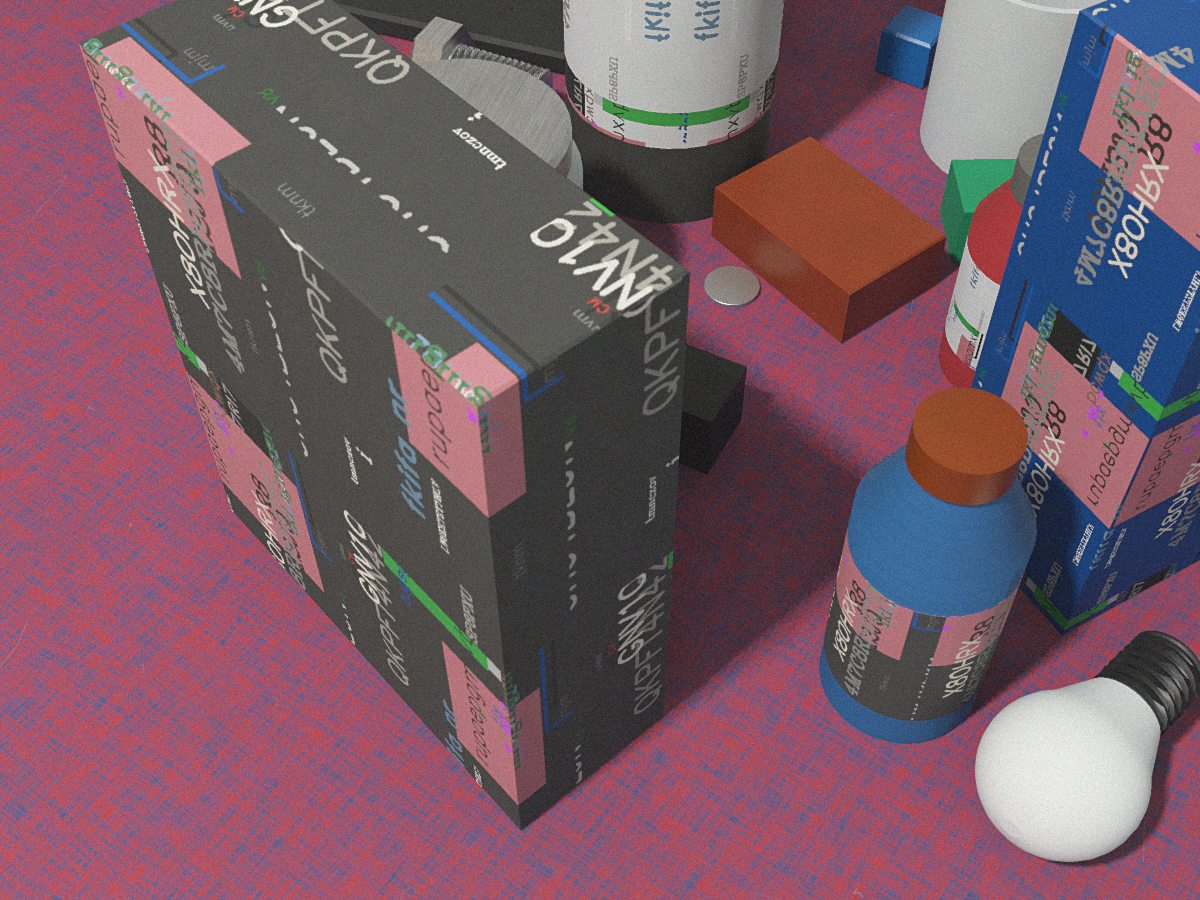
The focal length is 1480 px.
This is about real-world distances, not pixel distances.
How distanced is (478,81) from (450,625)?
218 millimetres

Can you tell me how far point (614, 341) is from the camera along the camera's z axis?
0.318 meters

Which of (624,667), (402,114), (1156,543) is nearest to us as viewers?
(402,114)

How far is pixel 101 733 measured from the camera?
0.472m

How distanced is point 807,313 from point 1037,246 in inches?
6.64

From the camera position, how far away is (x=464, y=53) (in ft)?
2.162

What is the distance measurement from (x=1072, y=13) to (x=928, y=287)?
11.6 centimetres

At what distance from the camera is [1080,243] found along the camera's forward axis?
1.336 ft

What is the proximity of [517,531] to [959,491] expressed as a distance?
0.401 feet

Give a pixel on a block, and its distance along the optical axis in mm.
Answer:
[909,46], 668 mm

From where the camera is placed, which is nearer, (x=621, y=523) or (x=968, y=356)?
(x=621, y=523)

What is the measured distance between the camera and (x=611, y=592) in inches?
15.46

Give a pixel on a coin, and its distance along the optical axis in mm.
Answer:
(731, 286), 597 mm

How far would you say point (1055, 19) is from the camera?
0.566 m

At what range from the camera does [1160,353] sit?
39.6 centimetres

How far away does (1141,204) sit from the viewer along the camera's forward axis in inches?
14.97

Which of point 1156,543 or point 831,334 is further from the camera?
point 831,334

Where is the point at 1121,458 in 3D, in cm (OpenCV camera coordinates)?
(15.1, 0.2, 42.8)

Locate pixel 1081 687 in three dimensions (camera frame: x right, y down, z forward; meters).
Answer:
(0.143, 0.070, 0.438)
